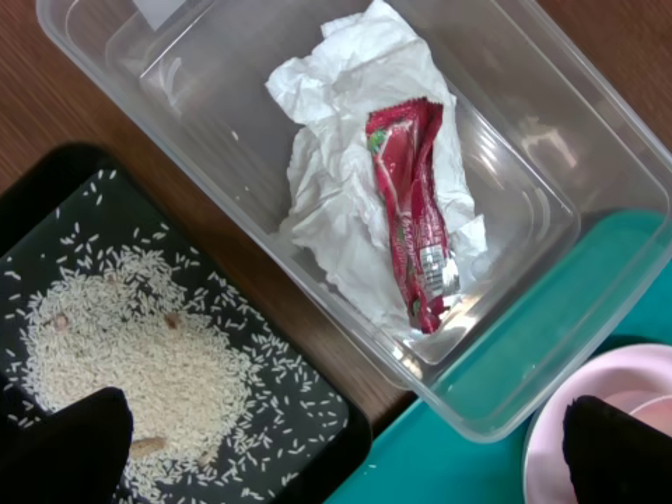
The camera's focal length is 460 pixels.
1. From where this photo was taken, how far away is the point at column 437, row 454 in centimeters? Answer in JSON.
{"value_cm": 33.0}
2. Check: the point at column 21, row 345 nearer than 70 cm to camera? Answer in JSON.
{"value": true}
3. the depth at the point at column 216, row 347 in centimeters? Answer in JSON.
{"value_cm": 31.6}
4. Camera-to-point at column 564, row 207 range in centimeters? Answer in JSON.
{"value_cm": 33.2}
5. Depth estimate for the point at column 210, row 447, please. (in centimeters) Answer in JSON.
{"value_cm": 31.6}
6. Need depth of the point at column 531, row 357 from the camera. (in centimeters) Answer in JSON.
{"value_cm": 32.3}
